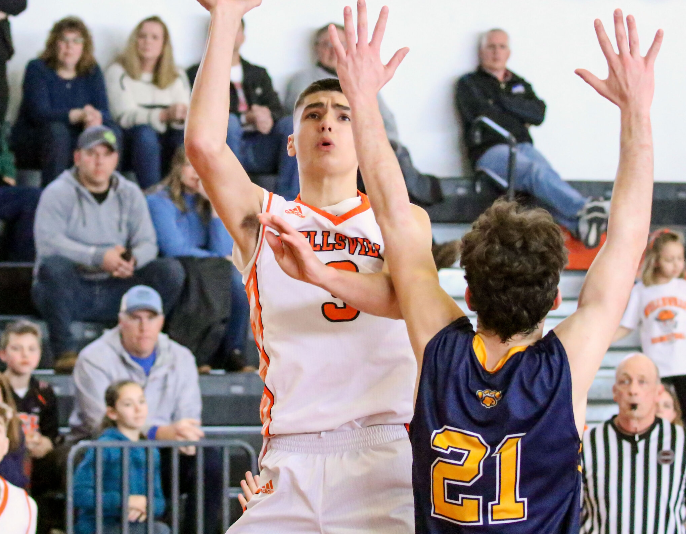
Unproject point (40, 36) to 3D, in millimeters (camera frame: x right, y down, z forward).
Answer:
(-2651, -2017, 18578)

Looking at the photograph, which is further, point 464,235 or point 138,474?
point 138,474

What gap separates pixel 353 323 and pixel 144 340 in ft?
21.3

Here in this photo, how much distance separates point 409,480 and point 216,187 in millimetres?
1038

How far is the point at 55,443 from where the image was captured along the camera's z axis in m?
12.1

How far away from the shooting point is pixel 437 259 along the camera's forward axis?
48.0ft

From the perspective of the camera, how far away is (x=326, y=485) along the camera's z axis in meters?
5.87

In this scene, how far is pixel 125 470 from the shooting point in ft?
35.4

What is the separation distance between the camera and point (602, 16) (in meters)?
20.8

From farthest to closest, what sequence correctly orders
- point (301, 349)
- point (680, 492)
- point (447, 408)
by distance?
point (680, 492), point (301, 349), point (447, 408)

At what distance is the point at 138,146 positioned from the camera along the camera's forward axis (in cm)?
1618

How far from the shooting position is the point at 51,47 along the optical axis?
55.4 feet

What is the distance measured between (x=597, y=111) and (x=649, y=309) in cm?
616

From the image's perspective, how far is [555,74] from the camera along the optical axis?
20570 mm

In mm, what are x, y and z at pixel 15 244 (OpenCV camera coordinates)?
(-2418, -169, 15652)

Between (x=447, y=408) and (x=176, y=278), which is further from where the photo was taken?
(x=176, y=278)

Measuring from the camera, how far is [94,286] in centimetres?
1410

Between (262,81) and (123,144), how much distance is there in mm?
1862

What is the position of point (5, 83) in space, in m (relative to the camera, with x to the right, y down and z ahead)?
(-2.71, -1.47, 17.02)

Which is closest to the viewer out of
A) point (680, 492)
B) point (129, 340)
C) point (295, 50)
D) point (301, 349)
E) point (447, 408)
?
point (447, 408)

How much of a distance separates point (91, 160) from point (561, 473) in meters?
9.61

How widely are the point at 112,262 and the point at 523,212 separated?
8496 millimetres

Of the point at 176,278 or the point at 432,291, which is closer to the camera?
the point at 432,291
